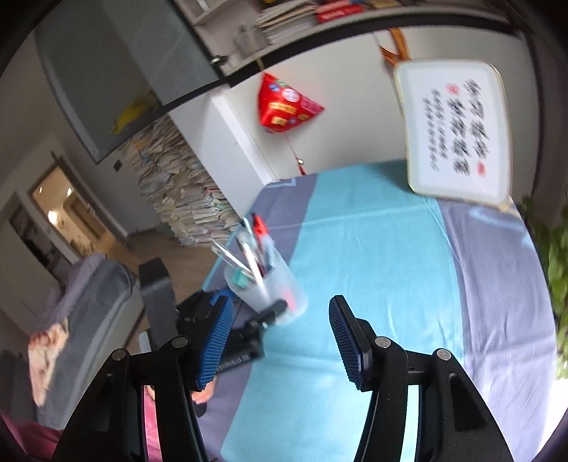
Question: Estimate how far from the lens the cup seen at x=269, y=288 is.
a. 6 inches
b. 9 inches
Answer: b

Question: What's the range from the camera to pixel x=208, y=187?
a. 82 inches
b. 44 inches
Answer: b

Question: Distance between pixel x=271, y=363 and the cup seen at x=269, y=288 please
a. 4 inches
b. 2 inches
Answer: a

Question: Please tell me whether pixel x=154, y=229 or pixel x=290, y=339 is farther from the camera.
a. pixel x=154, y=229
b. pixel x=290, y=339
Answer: a

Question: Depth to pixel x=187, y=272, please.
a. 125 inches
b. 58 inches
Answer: b

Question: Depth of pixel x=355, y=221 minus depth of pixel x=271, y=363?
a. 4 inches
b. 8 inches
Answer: a

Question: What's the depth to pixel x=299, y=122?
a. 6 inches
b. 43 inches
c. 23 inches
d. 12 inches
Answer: c

